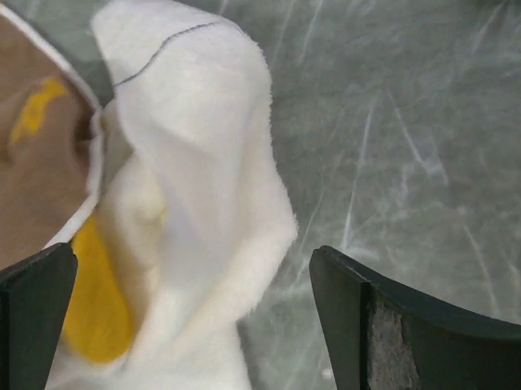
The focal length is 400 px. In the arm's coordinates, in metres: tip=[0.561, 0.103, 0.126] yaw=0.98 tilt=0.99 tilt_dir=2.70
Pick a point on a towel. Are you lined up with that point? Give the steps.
Towel: at (198, 222)
Where the gripper would land if lowered vertically: (217, 252)
Offset right in the image ≈ -0.007 m
Offset up in the image ≈ 0.014 m
Image right, in the arm's axes = (cos(yaw), sin(yaw)) = (cos(0.98), sin(0.98)) = (0.557, 0.830)
Image up, in the arm's axes = (-sin(yaw), cos(yaw)) = (-0.830, 0.557)
Move = offset right * image right + offset up * image up = -0.007 * (0.557, 0.830) + 0.014 * (-0.830, 0.557) = (-0.016, 0.002) m
Goal = tip + move = (0.561, 0.103) + (-0.016, 0.002) = (0.545, 0.105) m
Distance to move = sqrt((-0.016)^2 + 0.002^2) = 0.016 m
Lined up (within 0.02 m)? 0.016 < 0.02, so yes
